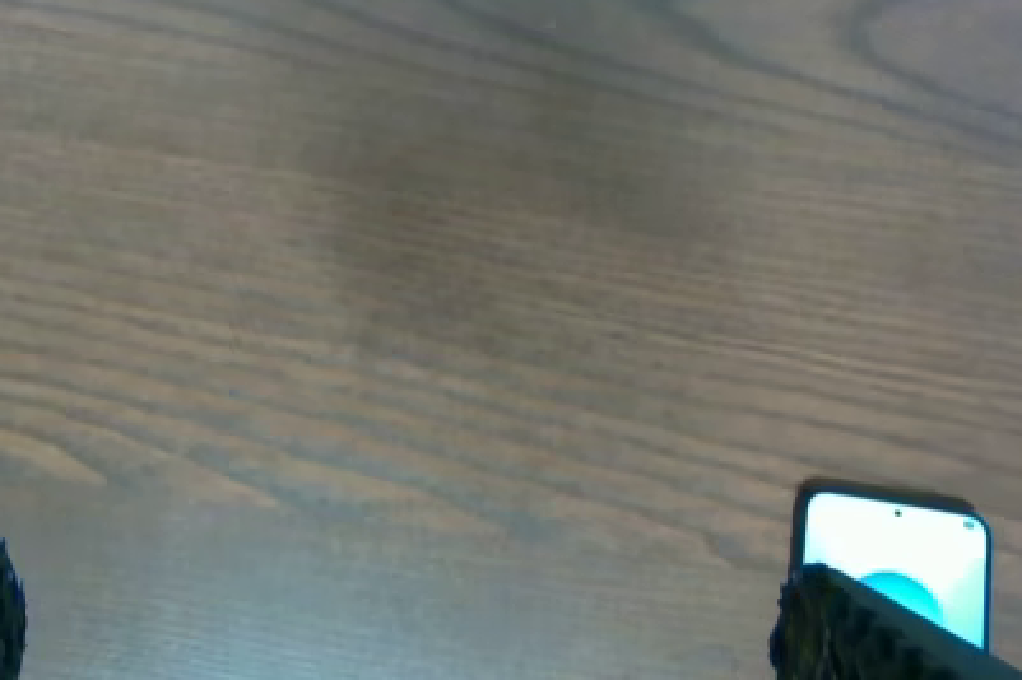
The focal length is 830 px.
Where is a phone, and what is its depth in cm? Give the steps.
Position in the image: (906, 538)
Opposite edges: (796, 501), (989, 582)
Size in the image = √((989 − 796)² + (582 − 501)²) = 209 px
Actual size ≈ 7.8 cm
Distance = focal length × actual size ÷ size in the image = 830 × 7.8 ÷ 209 = 31.0 cm
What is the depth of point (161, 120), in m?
0.36
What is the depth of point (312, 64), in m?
0.37
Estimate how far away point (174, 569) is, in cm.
32.5
